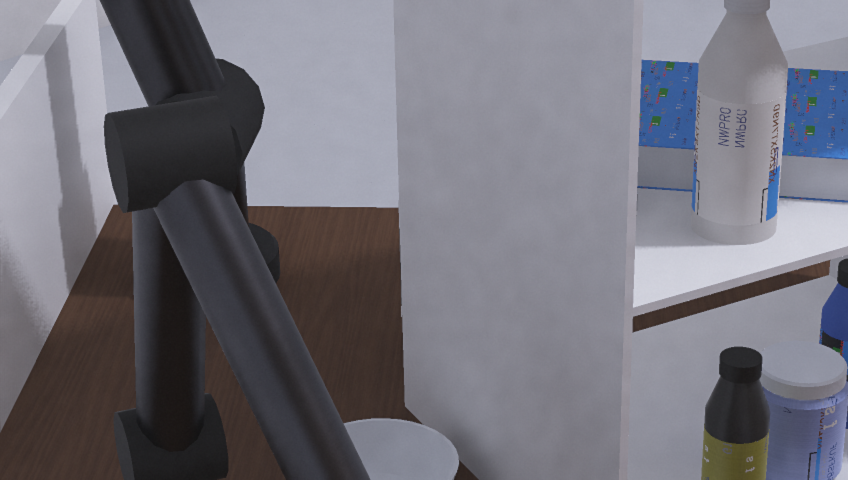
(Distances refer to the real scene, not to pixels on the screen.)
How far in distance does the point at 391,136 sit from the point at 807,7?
46.25 inches

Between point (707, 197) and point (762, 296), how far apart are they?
453mm

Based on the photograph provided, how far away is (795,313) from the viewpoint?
167.8 centimetres

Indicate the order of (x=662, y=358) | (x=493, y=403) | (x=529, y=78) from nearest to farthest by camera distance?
(x=529, y=78)
(x=493, y=403)
(x=662, y=358)

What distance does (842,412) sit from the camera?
4.624 ft

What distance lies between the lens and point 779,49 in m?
1.24

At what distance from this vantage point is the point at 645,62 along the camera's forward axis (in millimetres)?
1496

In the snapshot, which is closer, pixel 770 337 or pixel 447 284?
pixel 447 284

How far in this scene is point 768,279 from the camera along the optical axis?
5.746 ft

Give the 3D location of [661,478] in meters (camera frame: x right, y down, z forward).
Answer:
(0.183, 0.184, 1.448)

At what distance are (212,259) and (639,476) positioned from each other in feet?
1.58

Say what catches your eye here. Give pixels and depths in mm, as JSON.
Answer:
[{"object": "bottle", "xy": [736, 420], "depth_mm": 1327}]

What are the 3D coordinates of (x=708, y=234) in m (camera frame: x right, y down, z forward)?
(0.195, -0.004, 1.287)

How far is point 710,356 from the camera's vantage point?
161.3 cm

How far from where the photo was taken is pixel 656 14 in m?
4.28

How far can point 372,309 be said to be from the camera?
171.4 centimetres

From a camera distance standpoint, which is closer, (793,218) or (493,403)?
(793,218)

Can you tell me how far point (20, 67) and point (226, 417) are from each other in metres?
0.36
